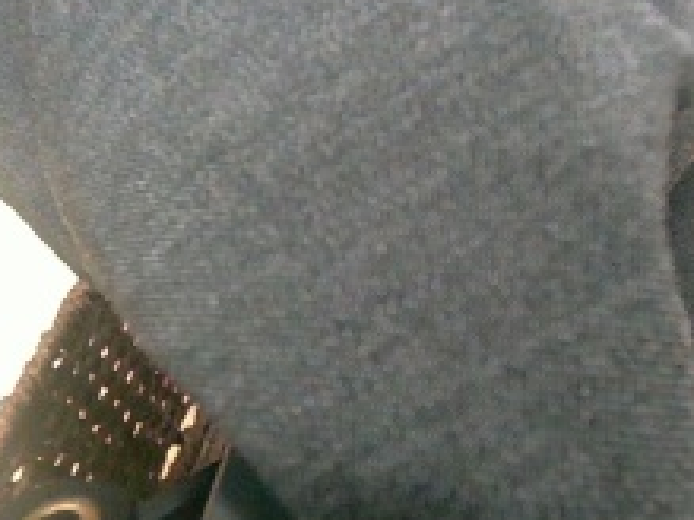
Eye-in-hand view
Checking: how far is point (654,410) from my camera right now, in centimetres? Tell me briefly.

The z-distance from the camera to point (654,410) is 5.4cm.

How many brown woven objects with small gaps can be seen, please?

One

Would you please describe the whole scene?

A blurry close-up of greyish-blue fabric fills most of the view. At the lower left there is a brown woven object with light showing through its gaps, along with some dark shapes at the bottom edge. A bright white area is visible at the far left.

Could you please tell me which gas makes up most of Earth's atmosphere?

Nitrogen

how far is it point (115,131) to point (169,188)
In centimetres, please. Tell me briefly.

The segment joining point (115,131) and point (169,188) has a length of 0.8cm.

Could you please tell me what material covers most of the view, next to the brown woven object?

Fabric

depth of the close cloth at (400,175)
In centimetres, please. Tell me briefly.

From the lens, the close cloth at (400,175) is about 5.7cm away.

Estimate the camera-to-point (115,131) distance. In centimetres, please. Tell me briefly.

Point (115,131) is at a depth of 6.6cm.

